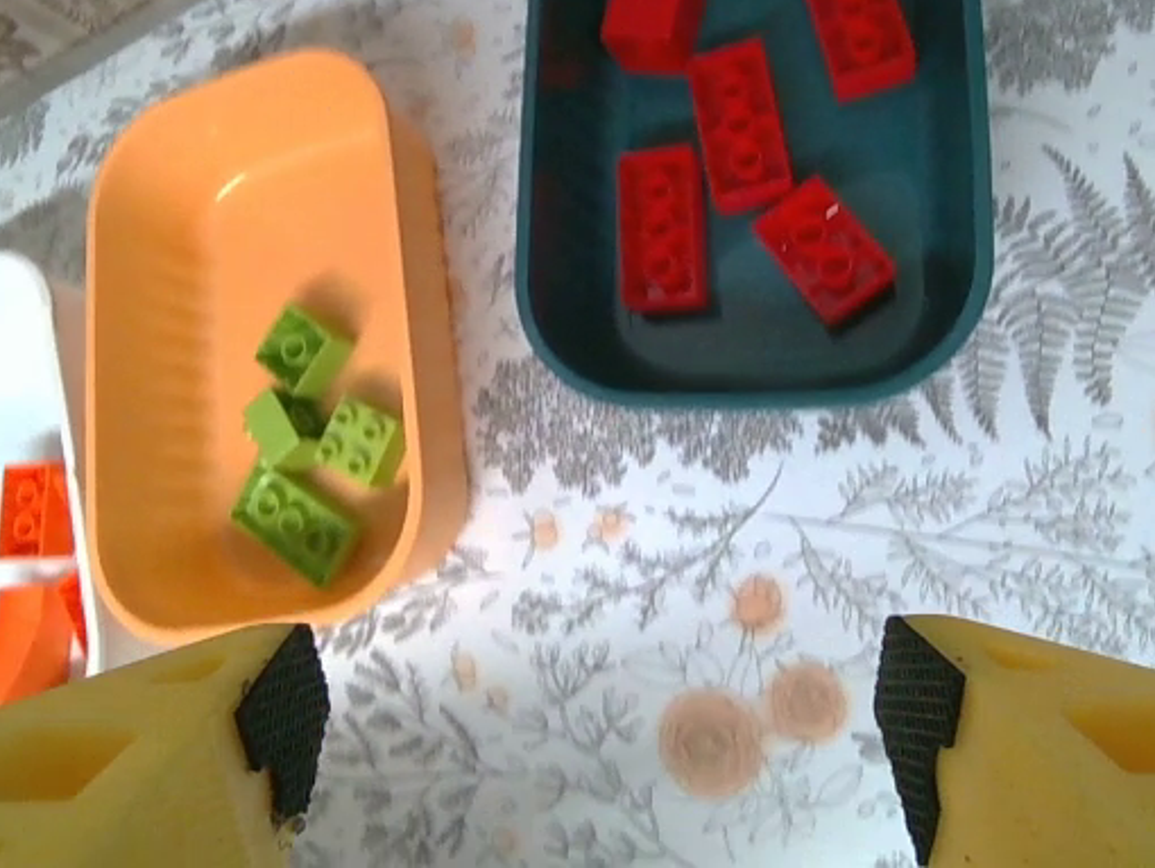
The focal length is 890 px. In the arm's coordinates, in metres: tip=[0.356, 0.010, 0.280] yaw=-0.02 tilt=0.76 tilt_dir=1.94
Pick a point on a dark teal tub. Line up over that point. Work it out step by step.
Dark teal tub: pixel (553, 121)
Spot straight below the gripper: (836, 578)
Offset right in the image ~ -0.090 m
Offset up in the image ~ 0.179 m
Image right, in the arm's axes = (cos(yaw), sin(yaw)) = (cos(-0.02), sin(-0.02)) = (1.000, -0.020)
Image up, in the arm's axes = (-sin(yaw), cos(yaw)) = (0.020, 1.000)
Move = offset right * image right + offset up * image up = -0.090 * (1.000, -0.020) + 0.179 * (0.020, 1.000) = (-0.086, 0.181) m
New position = tip + move = (0.356, 0.010) + (-0.086, 0.181) = (0.270, 0.191) m
Length of the move = sqrt((-0.086)**2 + 0.181**2) = 0.200 m
Lined up before moving (within 0.02 m)? 0.200 >= 0.02, so no
